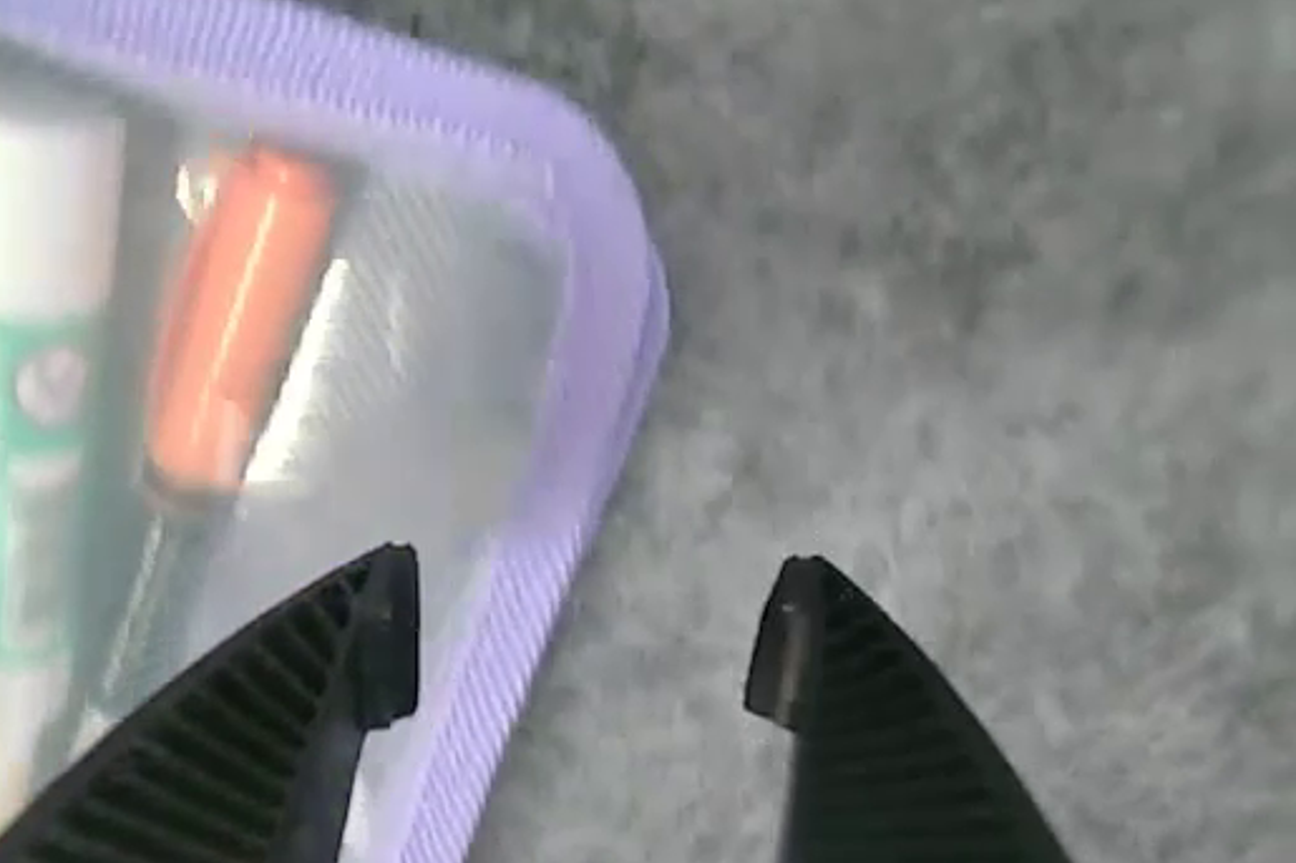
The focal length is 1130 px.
If the aim is to nudge the orange cap located at 245,303 so it ends up nearer the pouch, should the gripper contact the orange cap located at 245,303 on its right or left side from the camera's perspective?
(A) left (B) right
A
Which half of the photo would you search to find the orange cap located at 245,303, left or right?
(A) left (B) right
A
If the picture were flipped upside down, would the pouch be below the orange cap located at 245,303?
(A) no (B) yes
A
